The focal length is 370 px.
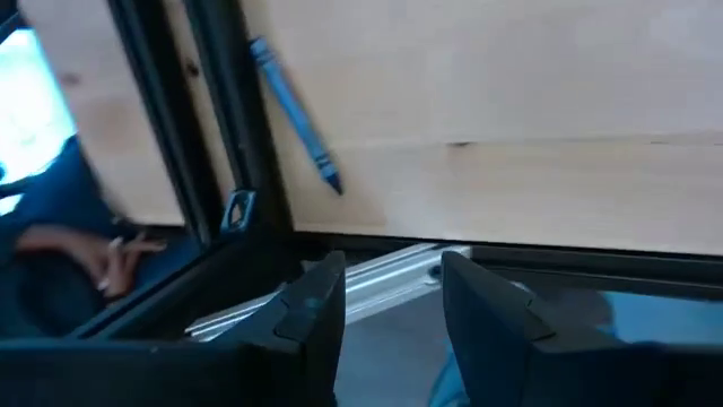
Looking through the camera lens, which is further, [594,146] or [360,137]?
[360,137]

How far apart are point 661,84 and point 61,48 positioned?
34.5 centimetres

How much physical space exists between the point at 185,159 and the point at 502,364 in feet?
0.696

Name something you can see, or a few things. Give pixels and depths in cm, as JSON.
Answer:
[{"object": "blue crayon", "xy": [296, 113], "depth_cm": 19.7}]

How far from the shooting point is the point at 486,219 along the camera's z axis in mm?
182

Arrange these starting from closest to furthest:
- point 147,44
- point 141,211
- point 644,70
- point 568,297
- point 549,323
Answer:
point 549,323 → point 644,70 → point 568,297 → point 147,44 → point 141,211

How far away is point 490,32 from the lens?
14.9 cm

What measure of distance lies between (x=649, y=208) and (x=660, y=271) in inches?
1.16

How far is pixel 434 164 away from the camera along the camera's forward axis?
0.181m

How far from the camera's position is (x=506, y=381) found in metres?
0.068

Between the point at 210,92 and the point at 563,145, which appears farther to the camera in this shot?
the point at 210,92

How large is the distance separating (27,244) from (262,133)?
2.367 ft

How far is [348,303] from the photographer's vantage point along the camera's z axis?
174 mm

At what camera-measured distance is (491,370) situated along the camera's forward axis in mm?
73

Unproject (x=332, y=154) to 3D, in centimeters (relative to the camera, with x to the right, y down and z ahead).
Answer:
(-1.7, -2.9, 20.1)

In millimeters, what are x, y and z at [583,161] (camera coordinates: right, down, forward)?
(94, -19, 155)

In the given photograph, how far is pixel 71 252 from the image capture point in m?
0.681

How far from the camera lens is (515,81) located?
153 millimetres
